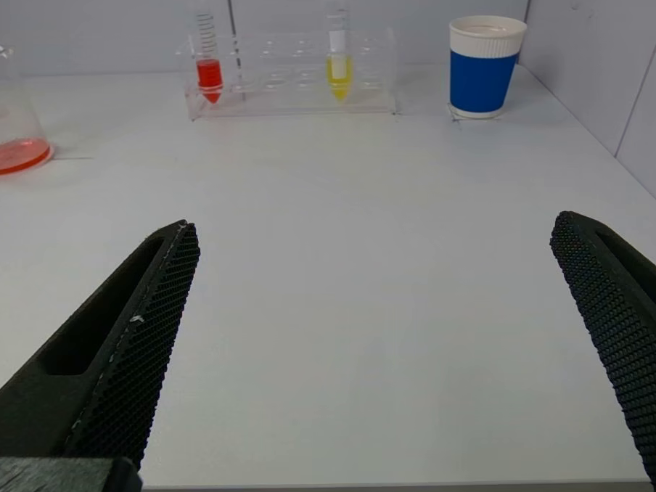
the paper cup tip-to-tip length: 0.11 m
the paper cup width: 0.06 m
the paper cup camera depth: 0.48 m
